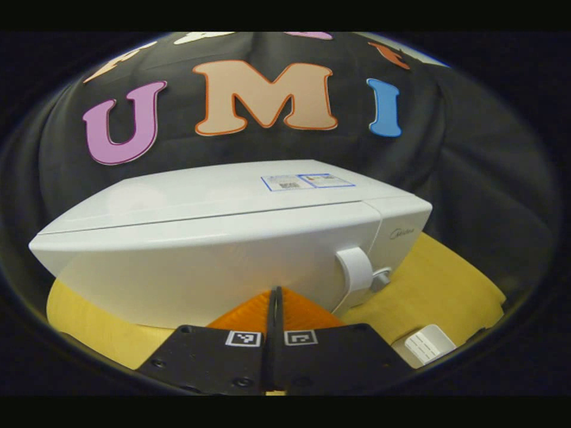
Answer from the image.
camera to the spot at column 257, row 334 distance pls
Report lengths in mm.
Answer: 70 mm
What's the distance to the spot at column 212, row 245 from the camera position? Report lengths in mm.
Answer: 99 mm
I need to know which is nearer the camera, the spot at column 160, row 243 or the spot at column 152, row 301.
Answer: the spot at column 160, row 243
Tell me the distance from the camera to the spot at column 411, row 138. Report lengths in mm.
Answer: 521 mm
